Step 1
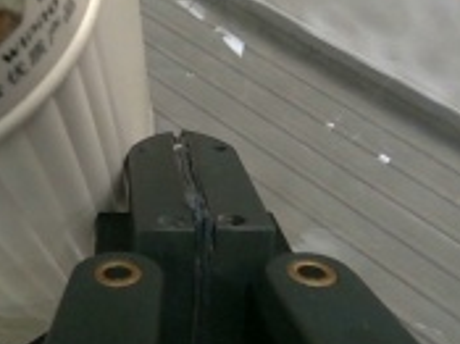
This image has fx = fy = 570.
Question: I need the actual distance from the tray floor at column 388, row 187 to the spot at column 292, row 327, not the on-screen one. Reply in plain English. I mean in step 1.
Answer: distance from the tray floor at column 388, row 187 to the spot at column 292, row 327 is roughly 12.7cm

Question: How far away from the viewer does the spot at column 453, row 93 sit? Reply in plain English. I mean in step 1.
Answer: The depth of the spot at column 453, row 93 is 19.5cm.

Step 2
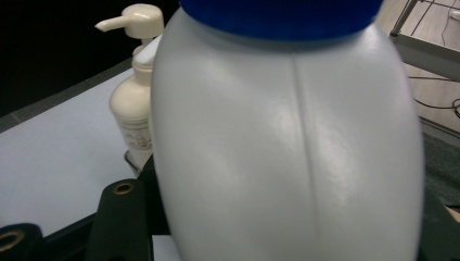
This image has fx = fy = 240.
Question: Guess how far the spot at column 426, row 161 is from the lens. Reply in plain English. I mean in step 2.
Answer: The z-distance from the camera to the spot at column 426, row 161 is 120.8cm.

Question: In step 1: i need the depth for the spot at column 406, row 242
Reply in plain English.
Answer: The spot at column 406, row 242 sits 17.8cm from the camera.

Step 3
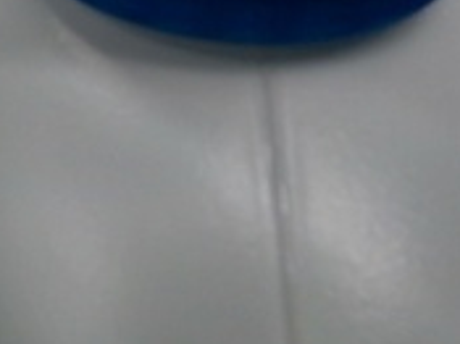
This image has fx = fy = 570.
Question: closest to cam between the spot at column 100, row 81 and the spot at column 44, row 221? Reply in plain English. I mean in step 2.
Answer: Weighing the spot at column 100, row 81 against the spot at column 44, row 221 for camera distance, the nearer is the spot at column 44, row 221.

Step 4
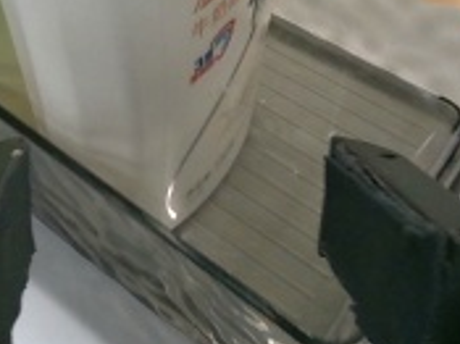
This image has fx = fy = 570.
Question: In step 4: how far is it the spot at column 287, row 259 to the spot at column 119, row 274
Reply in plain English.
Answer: A string stretched from the spot at column 287, row 259 to the spot at column 119, row 274 would measure 6.3cm.

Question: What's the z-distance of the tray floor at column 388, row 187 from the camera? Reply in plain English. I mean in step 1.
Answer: From the lens, the tray floor at column 388, row 187 is about 18.5cm away.

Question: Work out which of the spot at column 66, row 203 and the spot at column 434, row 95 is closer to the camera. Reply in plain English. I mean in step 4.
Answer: Of the spot at column 66, row 203 and the spot at column 434, row 95, the lower depth value goes to the spot at column 66, row 203.

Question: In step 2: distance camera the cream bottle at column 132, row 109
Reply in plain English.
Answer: From the lens, the cream bottle at column 132, row 109 is about 21.9cm away.

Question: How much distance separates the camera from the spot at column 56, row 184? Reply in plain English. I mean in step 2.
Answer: The range from the camera to the spot at column 56, row 184 is 35.3cm.

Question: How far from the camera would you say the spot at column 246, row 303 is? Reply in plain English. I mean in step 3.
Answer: The distance between the lens and the spot at column 246, row 303 is 6.0cm.

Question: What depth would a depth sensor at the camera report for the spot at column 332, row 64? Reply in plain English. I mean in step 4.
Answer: The depth of the spot at column 332, row 64 is 26.8cm.

